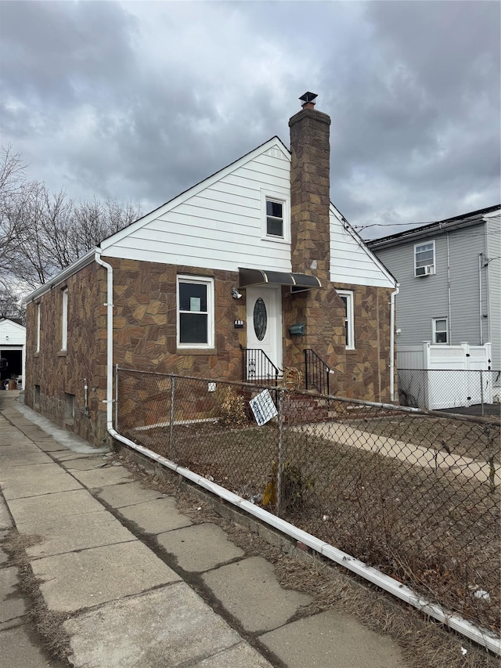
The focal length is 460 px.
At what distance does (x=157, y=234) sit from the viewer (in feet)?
27.8

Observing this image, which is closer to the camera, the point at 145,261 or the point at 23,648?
the point at 23,648

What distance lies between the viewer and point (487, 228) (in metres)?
15.4

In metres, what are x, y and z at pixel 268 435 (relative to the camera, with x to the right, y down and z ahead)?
(0.27, 1.51, 6.80)

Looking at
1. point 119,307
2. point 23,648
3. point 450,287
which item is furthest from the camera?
point 450,287

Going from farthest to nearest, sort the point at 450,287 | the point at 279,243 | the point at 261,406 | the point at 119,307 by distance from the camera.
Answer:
the point at 450,287 → the point at 279,243 → the point at 119,307 → the point at 261,406

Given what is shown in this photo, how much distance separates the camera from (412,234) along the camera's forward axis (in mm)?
17547

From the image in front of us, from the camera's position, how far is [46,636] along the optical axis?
8.43ft

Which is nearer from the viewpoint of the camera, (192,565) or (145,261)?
(192,565)

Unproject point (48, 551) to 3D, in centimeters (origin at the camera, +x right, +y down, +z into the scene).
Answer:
(-162, 175, 368)

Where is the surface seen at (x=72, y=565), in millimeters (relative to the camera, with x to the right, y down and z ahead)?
(-1333, 1734, 3436)

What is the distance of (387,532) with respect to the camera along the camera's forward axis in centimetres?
292

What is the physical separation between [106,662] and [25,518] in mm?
2521

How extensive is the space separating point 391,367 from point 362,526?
28.9 ft

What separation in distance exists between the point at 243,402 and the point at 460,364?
8.23 meters

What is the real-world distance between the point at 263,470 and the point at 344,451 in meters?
1.34

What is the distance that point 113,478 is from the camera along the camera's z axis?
5863mm

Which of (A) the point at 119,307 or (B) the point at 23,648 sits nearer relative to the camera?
(B) the point at 23,648

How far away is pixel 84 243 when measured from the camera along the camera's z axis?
86.3 ft

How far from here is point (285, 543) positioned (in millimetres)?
3520

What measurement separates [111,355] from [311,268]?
15.6 feet

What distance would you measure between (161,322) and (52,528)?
15.4ft

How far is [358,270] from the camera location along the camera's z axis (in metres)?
11.3
